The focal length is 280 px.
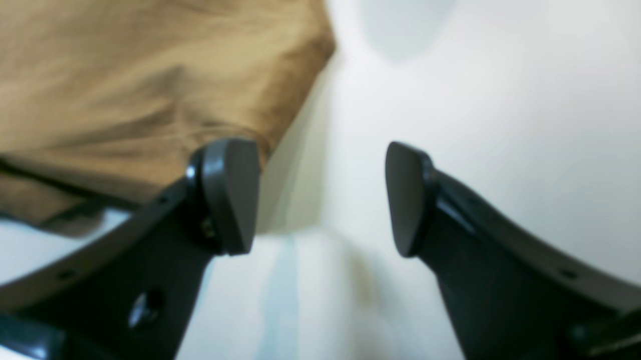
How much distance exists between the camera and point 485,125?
0.227 metres

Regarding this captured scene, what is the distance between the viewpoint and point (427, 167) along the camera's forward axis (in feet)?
0.270

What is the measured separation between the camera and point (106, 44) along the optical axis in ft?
0.533

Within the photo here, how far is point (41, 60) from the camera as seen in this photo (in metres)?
0.155

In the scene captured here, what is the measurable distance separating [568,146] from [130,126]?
34.3cm

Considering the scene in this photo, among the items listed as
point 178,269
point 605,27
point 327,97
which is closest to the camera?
point 178,269

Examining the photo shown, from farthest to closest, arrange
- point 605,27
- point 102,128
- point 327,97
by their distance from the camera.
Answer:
point 605,27 → point 327,97 → point 102,128

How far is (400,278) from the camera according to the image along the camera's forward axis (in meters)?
0.205

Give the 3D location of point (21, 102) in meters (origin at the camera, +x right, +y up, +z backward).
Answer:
(-0.163, 0.043, -0.147)

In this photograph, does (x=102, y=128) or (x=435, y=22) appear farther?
(x=435, y=22)

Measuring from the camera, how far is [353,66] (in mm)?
200

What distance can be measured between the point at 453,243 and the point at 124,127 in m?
0.159

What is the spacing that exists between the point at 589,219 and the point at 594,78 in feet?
0.449

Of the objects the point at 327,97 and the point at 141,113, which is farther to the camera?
the point at 327,97

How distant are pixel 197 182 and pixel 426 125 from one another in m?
0.184

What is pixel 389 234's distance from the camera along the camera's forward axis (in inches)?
8.02

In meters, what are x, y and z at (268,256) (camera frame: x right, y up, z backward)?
(-0.035, -0.051, -0.182)

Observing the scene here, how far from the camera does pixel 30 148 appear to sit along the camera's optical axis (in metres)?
0.138

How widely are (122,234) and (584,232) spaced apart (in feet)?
1.138

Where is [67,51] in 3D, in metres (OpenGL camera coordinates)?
(-0.148, 0.075, -0.158)

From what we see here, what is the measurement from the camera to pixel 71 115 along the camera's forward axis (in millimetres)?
140

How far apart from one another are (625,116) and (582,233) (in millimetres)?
133

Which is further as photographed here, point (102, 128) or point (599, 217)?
point (599, 217)
